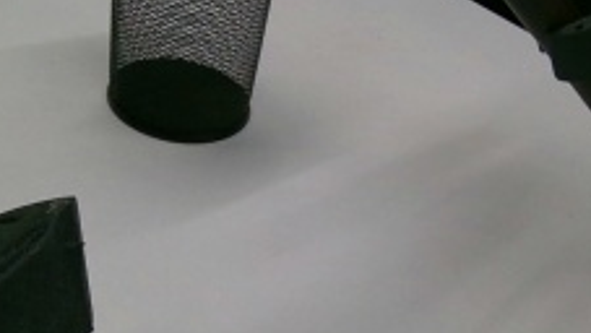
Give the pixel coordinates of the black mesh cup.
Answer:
(193,24)

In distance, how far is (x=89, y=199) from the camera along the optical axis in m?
0.27

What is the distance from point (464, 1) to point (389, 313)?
0.49 metres

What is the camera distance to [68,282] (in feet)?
0.28

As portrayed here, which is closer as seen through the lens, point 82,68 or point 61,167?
point 61,167

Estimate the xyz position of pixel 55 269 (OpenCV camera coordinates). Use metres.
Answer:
(-0.035, 0.015, 0.082)

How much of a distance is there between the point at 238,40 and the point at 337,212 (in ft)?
0.33

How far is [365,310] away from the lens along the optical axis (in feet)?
0.83

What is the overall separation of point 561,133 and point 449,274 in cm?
22.1

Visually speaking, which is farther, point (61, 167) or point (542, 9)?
point (61, 167)

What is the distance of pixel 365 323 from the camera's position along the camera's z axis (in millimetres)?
246

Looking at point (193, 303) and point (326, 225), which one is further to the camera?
point (326, 225)

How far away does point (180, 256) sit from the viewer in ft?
0.83

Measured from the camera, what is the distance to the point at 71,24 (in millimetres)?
394

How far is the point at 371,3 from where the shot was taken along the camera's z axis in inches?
22.19

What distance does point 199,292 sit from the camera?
0.788 ft

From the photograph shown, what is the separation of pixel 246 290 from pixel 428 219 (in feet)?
0.40

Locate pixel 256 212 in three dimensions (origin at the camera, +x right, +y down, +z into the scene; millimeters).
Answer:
(-19, 24, 289)
